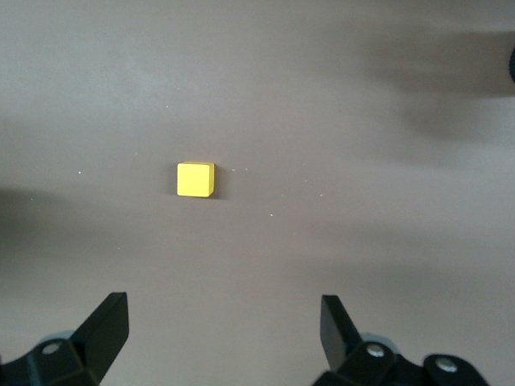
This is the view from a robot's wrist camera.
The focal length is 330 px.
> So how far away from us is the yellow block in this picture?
Depth: 49.5 cm.
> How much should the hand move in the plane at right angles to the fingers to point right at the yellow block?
That's 6.8 cm left and 3.3 cm up.
